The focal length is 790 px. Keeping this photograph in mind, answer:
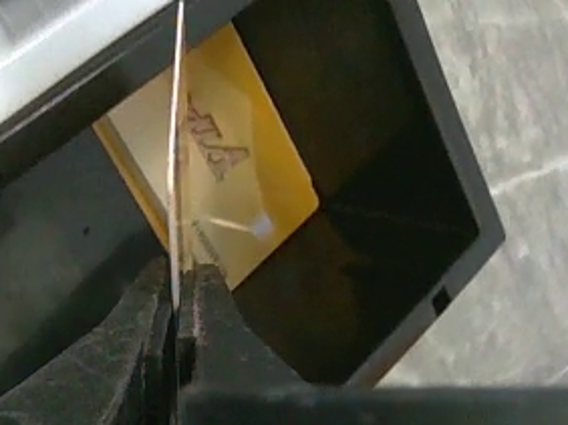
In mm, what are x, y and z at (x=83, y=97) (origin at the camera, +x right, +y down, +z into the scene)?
(-41, -23, 157)

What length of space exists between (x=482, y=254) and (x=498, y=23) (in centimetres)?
15.8

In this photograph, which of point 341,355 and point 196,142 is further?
point 196,142

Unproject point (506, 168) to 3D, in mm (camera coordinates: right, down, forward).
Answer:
(104, -21, 381)

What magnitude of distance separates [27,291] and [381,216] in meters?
0.119

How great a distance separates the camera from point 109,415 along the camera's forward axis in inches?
2.96

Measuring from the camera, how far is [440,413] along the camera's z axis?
0.035 meters

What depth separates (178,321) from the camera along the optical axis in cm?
11.0

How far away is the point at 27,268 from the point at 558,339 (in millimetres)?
299

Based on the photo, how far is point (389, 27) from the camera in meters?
0.217

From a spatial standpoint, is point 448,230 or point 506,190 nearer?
point 448,230

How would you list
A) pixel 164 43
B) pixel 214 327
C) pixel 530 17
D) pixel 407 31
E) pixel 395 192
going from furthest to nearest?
pixel 530 17 > pixel 395 192 > pixel 407 31 > pixel 164 43 > pixel 214 327

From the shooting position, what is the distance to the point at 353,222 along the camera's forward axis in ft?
0.916

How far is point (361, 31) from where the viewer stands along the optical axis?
225 mm

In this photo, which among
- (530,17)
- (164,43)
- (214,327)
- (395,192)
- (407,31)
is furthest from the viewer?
(530,17)

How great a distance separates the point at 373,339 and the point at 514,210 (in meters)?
0.187

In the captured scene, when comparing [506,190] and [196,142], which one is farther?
[506,190]

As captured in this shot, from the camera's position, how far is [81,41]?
157 mm

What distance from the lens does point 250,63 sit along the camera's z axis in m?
0.266

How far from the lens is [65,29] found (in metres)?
0.154

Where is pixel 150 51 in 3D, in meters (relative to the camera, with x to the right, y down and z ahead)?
(-0.028, -0.034, 0.165)

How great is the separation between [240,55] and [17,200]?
0.088m

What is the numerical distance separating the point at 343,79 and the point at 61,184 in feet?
0.300
